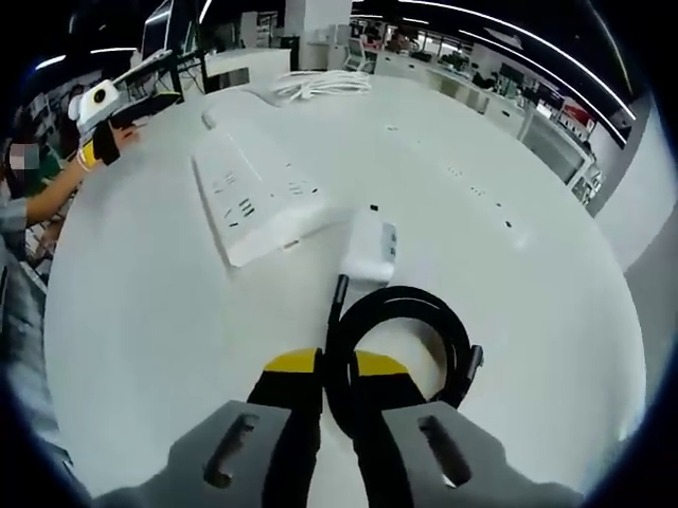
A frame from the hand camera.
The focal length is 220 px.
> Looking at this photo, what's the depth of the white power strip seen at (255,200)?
about 6.0 in
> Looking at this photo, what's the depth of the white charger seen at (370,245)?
about 5.3 in
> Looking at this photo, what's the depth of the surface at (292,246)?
about 6.8 in
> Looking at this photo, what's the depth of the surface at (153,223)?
about 6.7 in
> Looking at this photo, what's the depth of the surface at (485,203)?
about 9.3 in
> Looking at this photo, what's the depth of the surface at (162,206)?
about 7.2 in
